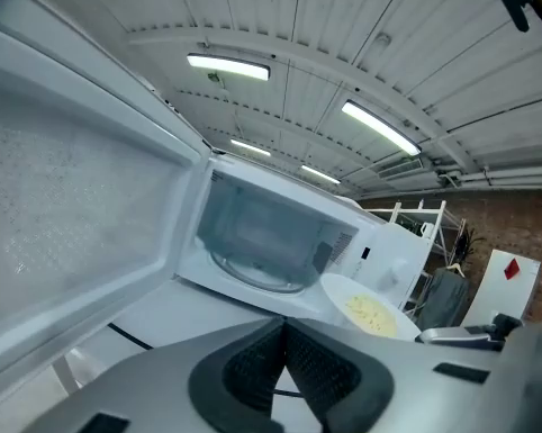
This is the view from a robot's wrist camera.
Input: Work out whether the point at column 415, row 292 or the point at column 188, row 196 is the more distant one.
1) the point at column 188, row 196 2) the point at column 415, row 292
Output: 2)
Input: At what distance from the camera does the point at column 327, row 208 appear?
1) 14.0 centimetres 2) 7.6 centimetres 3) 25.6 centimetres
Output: 3)
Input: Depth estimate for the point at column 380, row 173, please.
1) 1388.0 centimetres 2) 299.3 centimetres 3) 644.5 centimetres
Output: 2)
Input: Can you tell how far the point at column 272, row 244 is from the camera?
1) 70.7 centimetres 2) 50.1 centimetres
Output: 2)
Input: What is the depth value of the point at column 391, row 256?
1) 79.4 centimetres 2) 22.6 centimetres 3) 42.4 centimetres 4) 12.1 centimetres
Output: 2)
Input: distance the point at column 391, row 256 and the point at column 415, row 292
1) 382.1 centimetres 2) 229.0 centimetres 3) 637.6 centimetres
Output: 2)
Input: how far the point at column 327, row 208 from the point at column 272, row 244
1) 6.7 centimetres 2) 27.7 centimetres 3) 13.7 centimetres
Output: 2)
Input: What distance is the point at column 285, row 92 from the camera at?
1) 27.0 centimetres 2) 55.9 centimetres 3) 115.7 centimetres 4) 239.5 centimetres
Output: 4)
